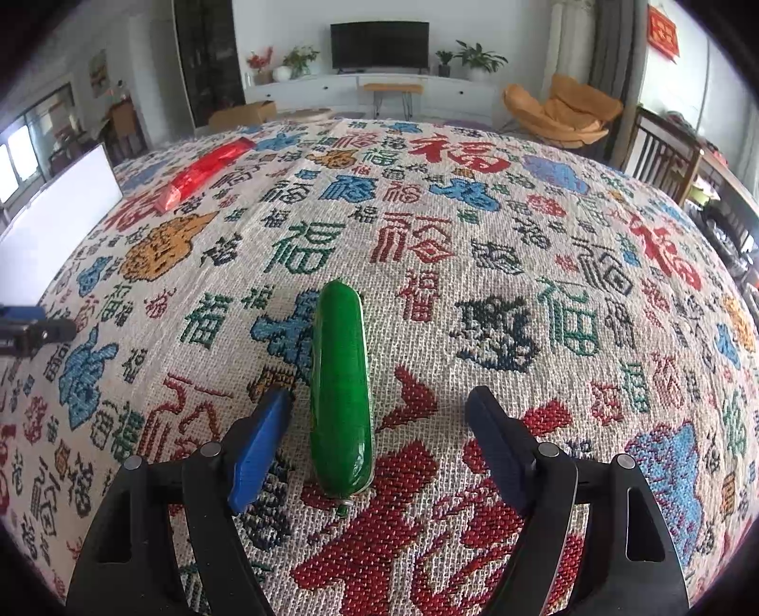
Input: Along the camera axes (x right, y down, z forward), how far is the red snack packet from the camera in each direction? Give signed values in cm.
Output: (-19.8, -14.5, 24.4)
Input: Give the position of the green snack tube in the camera frame (x right, y down, z forward), in cm.
Output: (-1.2, 3.0, 9.9)
